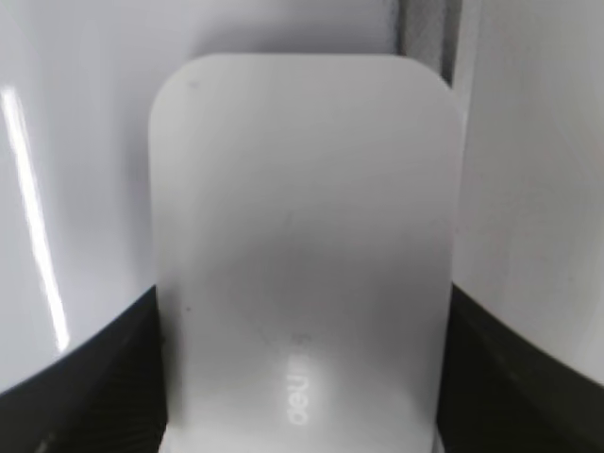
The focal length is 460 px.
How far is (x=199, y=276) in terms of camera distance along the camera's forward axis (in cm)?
9.6

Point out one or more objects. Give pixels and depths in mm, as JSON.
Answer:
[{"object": "eraser", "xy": [302, 255], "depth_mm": 94}]

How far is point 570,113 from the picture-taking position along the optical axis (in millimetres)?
122

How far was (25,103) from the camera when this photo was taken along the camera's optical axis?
0.123 metres

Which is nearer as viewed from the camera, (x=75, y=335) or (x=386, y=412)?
(x=386, y=412)

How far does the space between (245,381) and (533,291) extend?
90 millimetres

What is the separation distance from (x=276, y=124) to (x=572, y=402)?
0.066 meters

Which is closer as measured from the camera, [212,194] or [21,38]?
[212,194]

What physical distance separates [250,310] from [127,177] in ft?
0.186

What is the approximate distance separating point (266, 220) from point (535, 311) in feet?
0.312

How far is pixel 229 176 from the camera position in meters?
0.091

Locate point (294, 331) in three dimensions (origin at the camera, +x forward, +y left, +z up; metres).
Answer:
(0.098, 0.002, -0.026)

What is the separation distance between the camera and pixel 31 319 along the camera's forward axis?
143mm

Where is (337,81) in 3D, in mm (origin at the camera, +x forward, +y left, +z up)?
(87, -6, 24)

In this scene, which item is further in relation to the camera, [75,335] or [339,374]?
[75,335]

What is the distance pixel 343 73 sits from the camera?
0.087m

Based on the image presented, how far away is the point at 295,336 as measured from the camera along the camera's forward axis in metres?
0.098

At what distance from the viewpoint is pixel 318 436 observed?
10.3 cm
